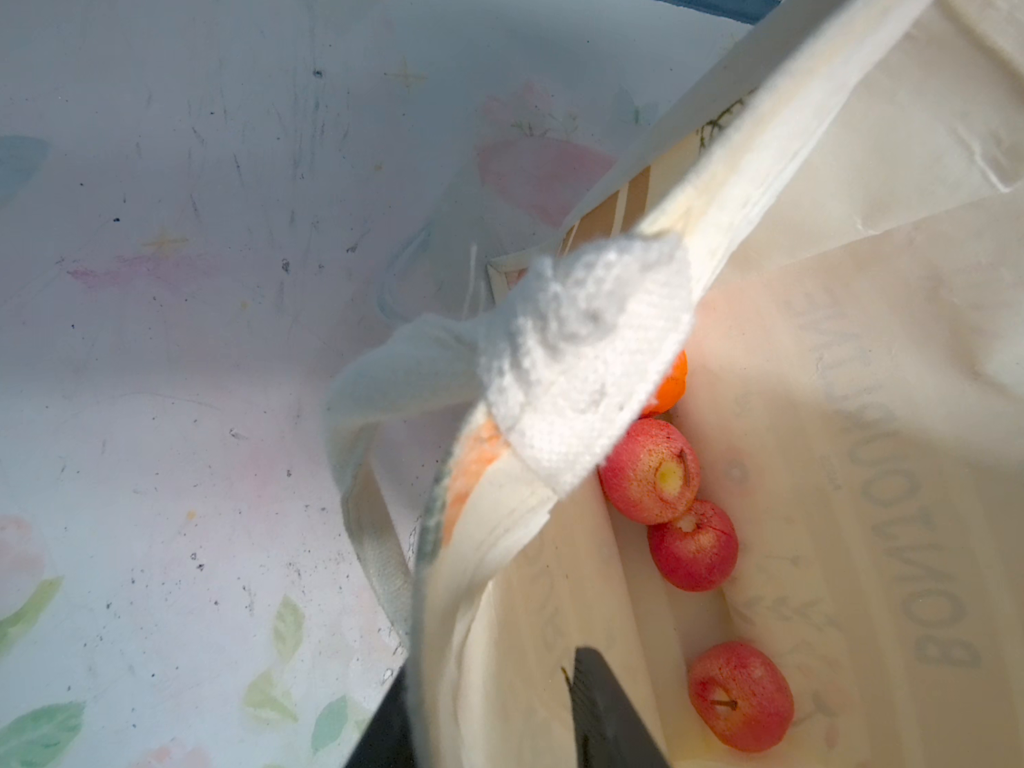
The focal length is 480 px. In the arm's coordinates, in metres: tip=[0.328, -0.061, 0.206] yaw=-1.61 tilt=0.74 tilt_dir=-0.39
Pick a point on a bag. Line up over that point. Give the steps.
Bag: pixel (931, 380)
Where the gripper would land: (402, 559)
Offset right in the picture ≈ 0.213 m
Offset up in the picture ≈ 0.077 m
Picture right, in the arm's axes = (cos(yaw), sin(yaw)) = (cos(-1.61), sin(-1.61)) = (-0.039, -0.999)
Picture up, in the arm's axes = (-sin(yaw), cos(yaw)) = (0.999, -0.039)
Move = offset right × picture right + offset up × picture up = 0.213 × (-0.039, -0.999) + 0.077 × (0.999, -0.039) = (0.069, -0.216) m
New position = tip + move = (0.328, -0.061) + (0.069, -0.216) = (0.397, -0.277) m
Distance to move = √(0.069² + (-0.216)²) = 0.227 m
Already lined up (within 0.02 m)? 0.227 ≥ 0.02, so no
